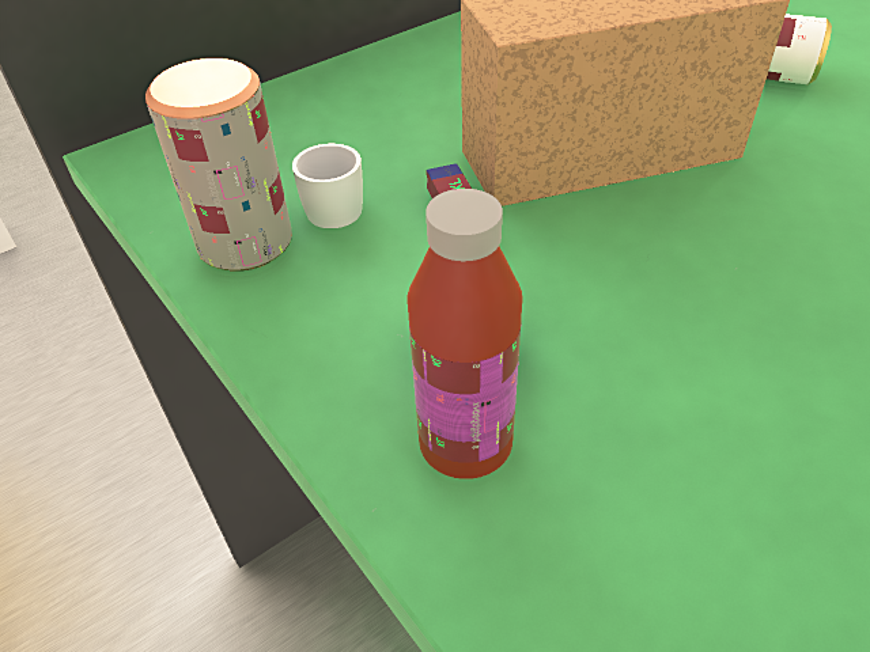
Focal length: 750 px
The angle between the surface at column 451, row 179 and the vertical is 90 deg.
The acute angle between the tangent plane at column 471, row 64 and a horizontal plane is 90 deg.
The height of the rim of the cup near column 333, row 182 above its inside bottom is 39 mm.
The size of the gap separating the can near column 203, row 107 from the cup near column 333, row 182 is 12 mm.
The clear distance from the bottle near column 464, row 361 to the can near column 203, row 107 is 168 mm.
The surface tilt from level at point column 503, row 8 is 0 deg.
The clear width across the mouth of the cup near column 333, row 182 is 41 mm.
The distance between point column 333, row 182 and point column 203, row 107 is 108 mm.
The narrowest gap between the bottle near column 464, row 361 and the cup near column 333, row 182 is 174 mm.
